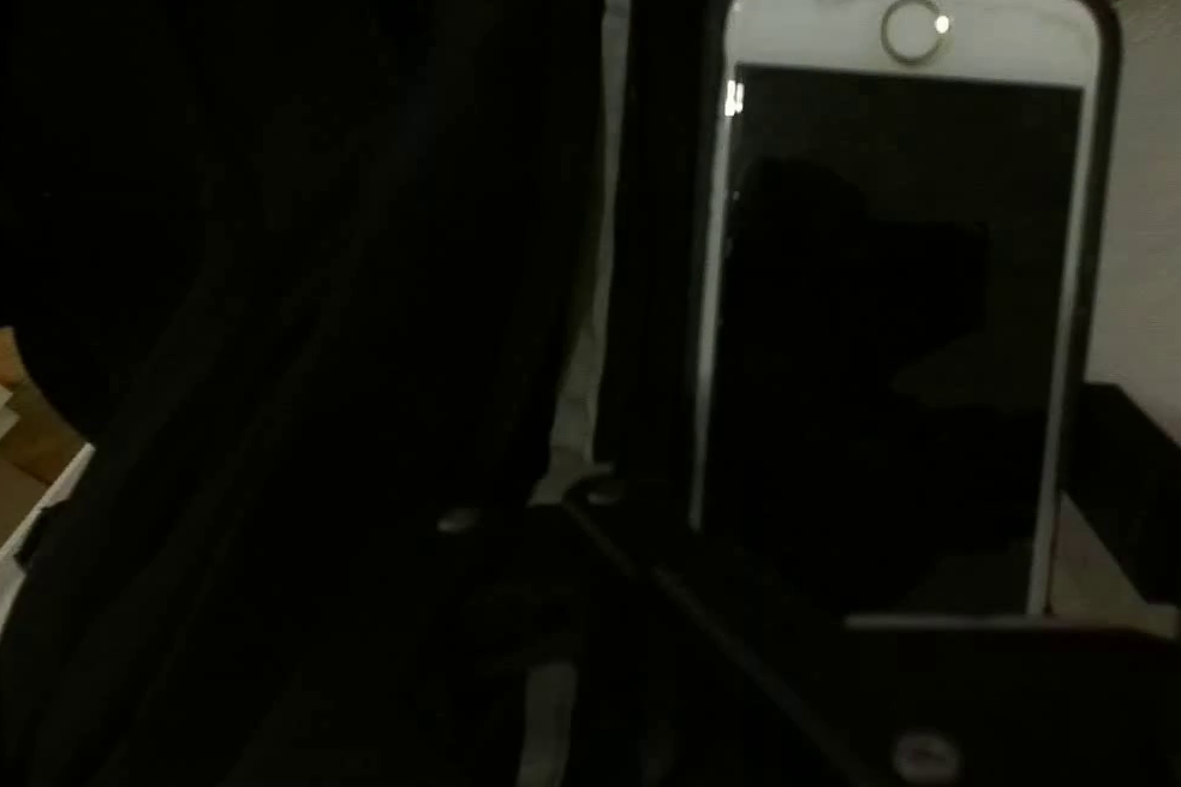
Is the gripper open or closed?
The photo is too dark to tell clearly whether the gripper is open or closed.
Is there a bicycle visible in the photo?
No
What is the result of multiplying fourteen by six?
Eighty-four
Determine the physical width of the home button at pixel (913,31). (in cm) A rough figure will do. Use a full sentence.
The width of the home button at pixel (913,31) is 1 cm.
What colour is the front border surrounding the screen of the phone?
White
